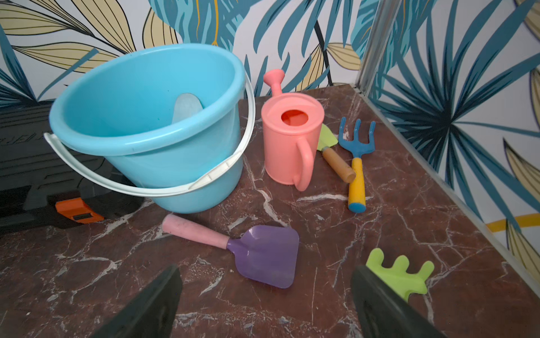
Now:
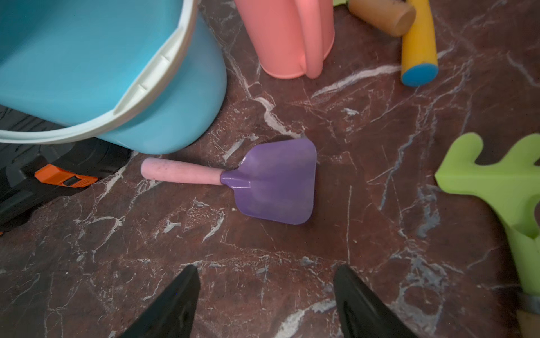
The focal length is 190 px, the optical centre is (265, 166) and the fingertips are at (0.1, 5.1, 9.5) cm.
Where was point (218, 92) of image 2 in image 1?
[235, 180]
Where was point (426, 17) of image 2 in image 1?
[360, 176]
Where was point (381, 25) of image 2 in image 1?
[339, 174]
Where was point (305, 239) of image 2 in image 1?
[284, 303]
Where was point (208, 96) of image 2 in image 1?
[230, 182]
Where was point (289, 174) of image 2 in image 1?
[279, 251]
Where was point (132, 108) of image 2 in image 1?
[198, 188]
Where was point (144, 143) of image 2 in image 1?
[170, 202]
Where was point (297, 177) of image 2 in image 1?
[284, 254]
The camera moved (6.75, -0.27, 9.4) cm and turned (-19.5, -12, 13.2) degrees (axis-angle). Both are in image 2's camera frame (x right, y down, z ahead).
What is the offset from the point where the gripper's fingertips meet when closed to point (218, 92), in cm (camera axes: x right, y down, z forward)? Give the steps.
Match in image 1: (235, 180)
Lens distortion: small
Without the rotation = (235, 180) rotated by (19.5, 12, -13.2) degrees = (271, 117)
Disparity in x = 271 - 218 = 53 px
Pixels from centre = 271 - 265 = 6 px
Depth = (focal length × move right - pixels from centre × move ahead) / disparity = (190 × 6.75 - 6 × 9.4) / 53 = (1282.5 - 56.4) / 53 = 1226.1 / 53 = 23.1 cm
Right of the camera ≈ -5.7 cm
Down from the camera ≈ -8.4 cm
From the fingertips = (right, down, depth) - fingertips = (-5.7, -8.4, 23.1) - (0.1, 5.1, 9.5) = (-5.8, -13.5, 13.6) cm
Would the fingertips close on that exact spot? no
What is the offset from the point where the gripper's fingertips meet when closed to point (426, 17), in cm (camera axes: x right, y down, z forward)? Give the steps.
Match in image 1: (360, 176)
Lens distortion: small, but non-square pixels can throw off triangulation
Depth ≈ 17.2 cm
Right of the camera ≈ 14.7 cm
Down from the camera ≈ -12.6 cm
From the fingertips = (right, down, depth) - fingertips = (14.7, -12.6, 17.2) - (0.1, 5.1, 9.5) = (14.6, -17.7, 7.7) cm
Would the fingertips close on that exact spot? no
